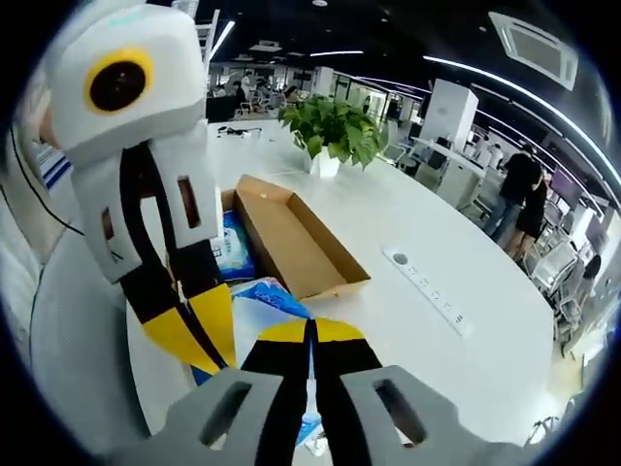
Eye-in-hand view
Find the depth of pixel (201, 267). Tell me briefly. Pixel (201, 267) appears at a camera distance of 8.4 centimeters.
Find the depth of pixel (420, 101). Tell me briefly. Pixel (420, 101) appears at a camera distance of 449.6 centimeters.
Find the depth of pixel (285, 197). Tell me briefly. Pixel (285, 197) appears at a camera distance of 51.3 centimeters.
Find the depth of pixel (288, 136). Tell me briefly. Pixel (288, 136) appears at a camera distance of 120.1 centimeters.
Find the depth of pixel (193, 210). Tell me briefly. Pixel (193, 210) appears at a camera distance of 8.8 centimeters.
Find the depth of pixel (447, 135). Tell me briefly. Pixel (447, 135) appears at a camera distance of 381.0 centimeters.
